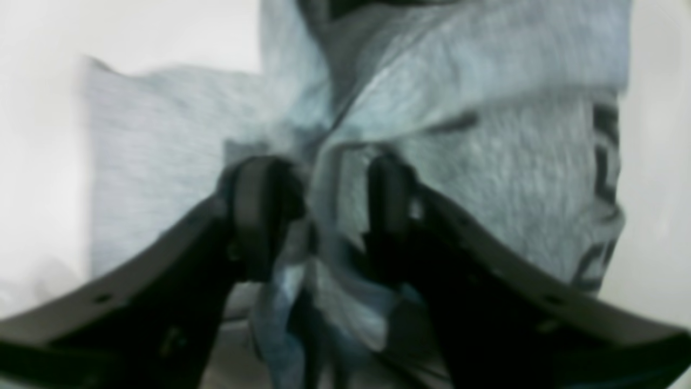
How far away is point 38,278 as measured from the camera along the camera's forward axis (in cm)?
13.4

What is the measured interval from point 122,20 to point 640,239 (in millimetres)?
240

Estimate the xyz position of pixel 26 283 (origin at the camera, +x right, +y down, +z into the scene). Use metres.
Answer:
(-0.149, 0.041, 0.135)

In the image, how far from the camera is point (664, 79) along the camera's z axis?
11.5 centimetres

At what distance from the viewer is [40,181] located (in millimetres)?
127

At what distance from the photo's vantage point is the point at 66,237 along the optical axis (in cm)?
12.8

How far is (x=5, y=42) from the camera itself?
0.389ft

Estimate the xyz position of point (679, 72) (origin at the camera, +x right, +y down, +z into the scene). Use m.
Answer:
(0.133, -0.049, 0.115)

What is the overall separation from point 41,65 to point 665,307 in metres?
0.304

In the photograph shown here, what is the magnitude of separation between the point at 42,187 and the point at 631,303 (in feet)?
0.900

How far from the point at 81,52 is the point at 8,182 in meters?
0.066

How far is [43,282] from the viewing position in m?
0.134

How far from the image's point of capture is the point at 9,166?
12.6 centimetres

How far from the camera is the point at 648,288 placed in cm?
13.8
